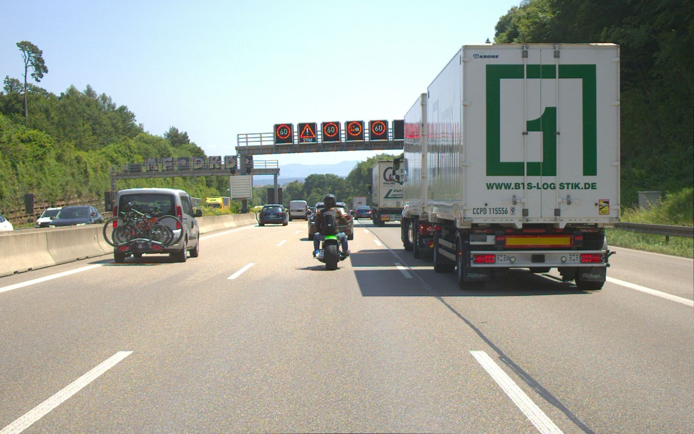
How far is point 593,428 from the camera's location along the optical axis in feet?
27.5

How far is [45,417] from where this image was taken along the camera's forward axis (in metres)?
8.65

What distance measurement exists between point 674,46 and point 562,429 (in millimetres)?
63280

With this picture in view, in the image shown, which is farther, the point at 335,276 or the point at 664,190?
the point at 664,190

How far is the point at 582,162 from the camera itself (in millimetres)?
19407

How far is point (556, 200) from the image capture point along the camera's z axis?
63.5 feet

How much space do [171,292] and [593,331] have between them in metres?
8.07

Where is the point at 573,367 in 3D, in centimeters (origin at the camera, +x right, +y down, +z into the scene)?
(211, 143, 1145)

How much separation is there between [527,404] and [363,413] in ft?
4.24

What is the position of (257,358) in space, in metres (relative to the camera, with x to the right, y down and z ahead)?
(-0.85, 1.41, 12.09)

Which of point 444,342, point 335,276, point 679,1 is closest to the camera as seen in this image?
point 444,342

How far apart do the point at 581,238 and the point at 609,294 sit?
1.03 m

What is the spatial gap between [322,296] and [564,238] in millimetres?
3934

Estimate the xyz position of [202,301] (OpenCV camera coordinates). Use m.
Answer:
(-2.13, 1.33, 18.55)

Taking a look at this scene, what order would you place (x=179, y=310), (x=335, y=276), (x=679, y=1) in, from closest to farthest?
(x=179, y=310), (x=335, y=276), (x=679, y=1)

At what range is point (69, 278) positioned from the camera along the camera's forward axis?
24.0 m

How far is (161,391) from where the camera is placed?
32.7 ft

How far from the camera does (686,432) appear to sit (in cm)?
821

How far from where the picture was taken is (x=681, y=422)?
857 cm

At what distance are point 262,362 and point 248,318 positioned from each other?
4.30m

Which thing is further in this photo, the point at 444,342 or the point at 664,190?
the point at 664,190

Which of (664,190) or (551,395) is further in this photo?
(664,190)

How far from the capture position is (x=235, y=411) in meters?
8.96
